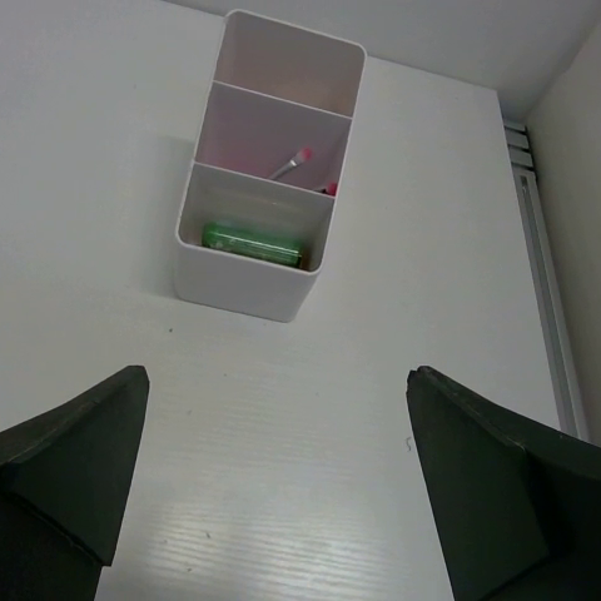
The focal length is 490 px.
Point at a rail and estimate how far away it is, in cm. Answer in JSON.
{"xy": [540, 277], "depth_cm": 46.3}
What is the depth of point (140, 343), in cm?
33.5
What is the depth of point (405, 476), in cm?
33.1
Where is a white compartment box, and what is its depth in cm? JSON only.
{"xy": [253, 292], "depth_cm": 33.4}
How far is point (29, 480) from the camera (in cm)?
8.0
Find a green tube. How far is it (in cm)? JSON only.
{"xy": [249, 242], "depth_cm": 34.6}
